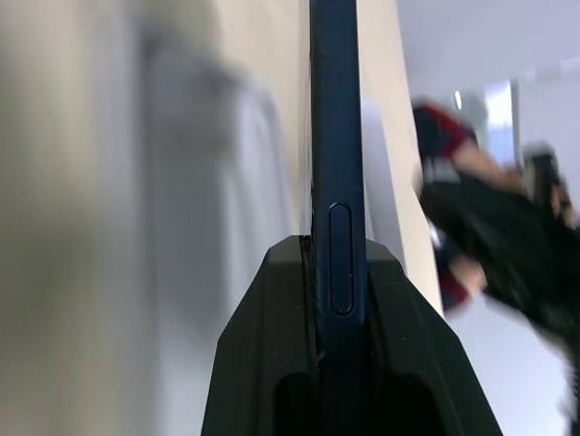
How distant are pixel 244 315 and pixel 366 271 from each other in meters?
0.021

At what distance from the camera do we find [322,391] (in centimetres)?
6.4

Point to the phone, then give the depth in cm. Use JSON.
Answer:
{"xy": [331, 117], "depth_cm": 7.2}

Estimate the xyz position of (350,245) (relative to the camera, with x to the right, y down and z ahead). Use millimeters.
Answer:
(10, 5, 69)

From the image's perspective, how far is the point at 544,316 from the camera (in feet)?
0.542

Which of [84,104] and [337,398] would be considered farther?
[84,104]

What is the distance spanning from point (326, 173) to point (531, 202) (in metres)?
0.118

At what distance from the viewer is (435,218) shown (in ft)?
0.489

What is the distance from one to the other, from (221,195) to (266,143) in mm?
58

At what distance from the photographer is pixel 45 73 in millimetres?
126

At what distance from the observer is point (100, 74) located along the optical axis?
144 millimetres

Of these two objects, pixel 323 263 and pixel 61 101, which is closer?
pixel 323 263

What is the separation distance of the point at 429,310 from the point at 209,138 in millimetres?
151

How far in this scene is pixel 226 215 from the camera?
197 millimetres

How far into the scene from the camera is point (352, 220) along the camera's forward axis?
7.0 centimetres

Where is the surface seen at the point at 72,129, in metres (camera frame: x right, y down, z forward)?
(-0.071, -0.029, 0.130)

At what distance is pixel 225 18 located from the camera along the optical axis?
0.229 m

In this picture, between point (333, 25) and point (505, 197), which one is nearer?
point (333, 25)
